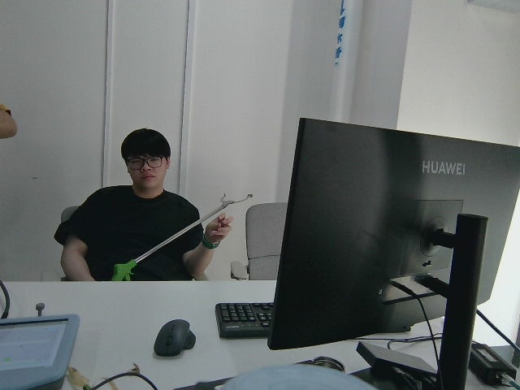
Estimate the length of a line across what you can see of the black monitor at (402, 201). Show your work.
Real size ≈ 31.3 cm
Opposite edges: (384, 331), (412, 132)
Apparent size = √((412 − 384)² + (331 − 132)²) = 201 px
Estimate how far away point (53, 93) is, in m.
2.022
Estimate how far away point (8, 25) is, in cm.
192.7
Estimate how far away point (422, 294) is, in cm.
62.4
